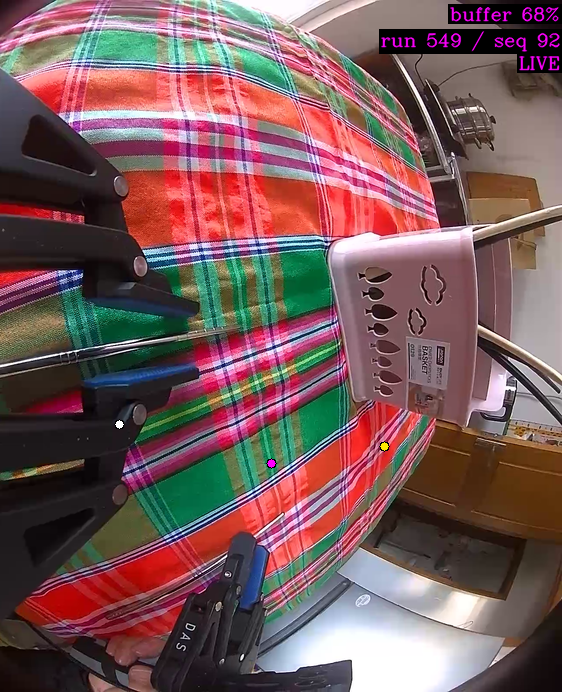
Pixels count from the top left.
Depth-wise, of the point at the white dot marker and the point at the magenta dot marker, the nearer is the point at the white dot marker.
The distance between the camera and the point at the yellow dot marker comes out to 29.9 centimeters.
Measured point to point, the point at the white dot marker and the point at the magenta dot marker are 13.4 centimeters apart.
